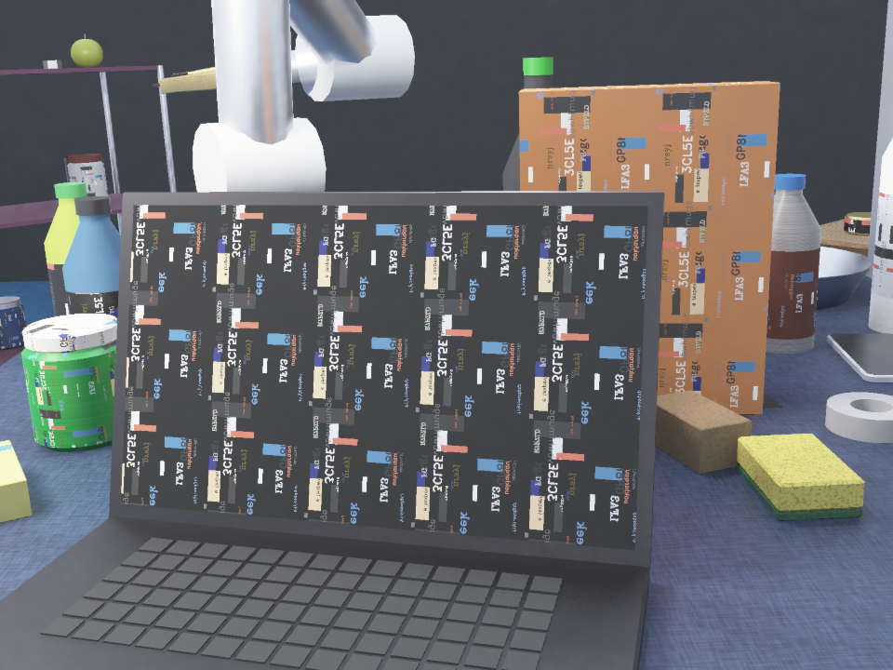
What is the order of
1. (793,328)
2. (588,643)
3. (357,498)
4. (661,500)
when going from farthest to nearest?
(793,328) > (661,500) > (357,498) > (588,643)

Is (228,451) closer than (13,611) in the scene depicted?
No

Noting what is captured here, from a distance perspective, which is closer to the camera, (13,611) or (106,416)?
(13,611)

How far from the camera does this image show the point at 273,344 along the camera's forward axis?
24.88 inches

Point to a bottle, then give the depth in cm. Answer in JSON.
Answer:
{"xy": [793, 269], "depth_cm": 98.3}

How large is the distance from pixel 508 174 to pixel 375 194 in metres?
0.411

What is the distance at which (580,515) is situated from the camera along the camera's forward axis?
579 millimetres

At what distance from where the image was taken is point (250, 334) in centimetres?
63.6

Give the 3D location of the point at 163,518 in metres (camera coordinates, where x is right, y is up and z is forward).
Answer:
(-0.188, -0.122, 0.650)

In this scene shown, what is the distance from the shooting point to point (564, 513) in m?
0.582

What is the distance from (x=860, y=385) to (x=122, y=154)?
4.073 meters

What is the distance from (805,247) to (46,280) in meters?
4.269

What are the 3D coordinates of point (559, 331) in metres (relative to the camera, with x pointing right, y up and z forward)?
(0.067, 0.002, 0.585)

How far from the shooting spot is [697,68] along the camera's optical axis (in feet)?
13.750

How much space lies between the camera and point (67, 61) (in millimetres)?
4333

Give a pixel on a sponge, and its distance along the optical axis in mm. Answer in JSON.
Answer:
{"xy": [799, 477], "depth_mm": 647}

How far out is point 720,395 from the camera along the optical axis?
83.6 cm

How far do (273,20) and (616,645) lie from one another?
0.778m

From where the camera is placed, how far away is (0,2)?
14.046 feet
